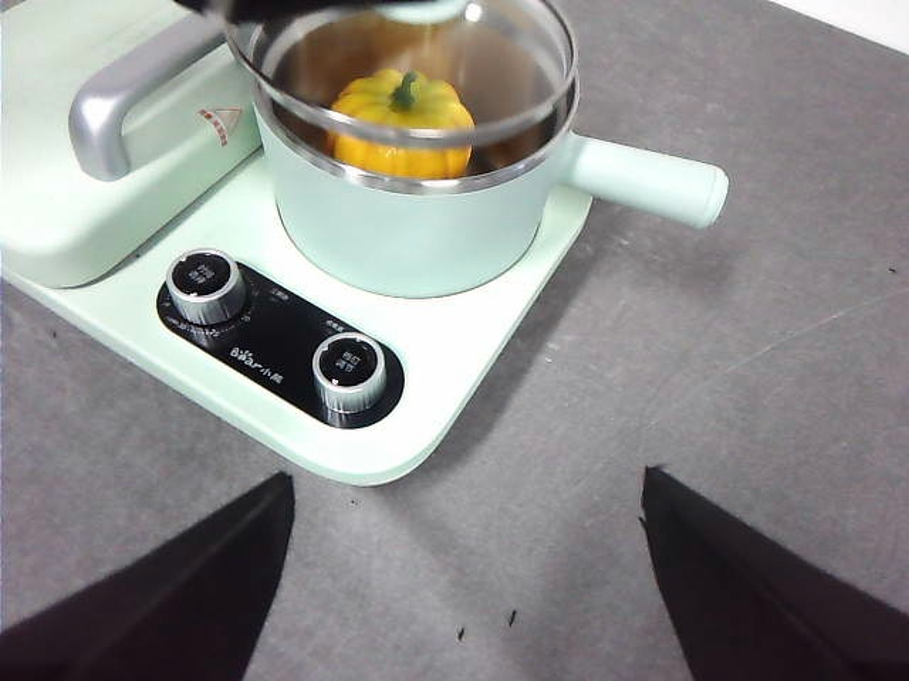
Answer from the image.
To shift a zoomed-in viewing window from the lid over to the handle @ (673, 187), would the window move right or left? right
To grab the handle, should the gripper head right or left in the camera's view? right
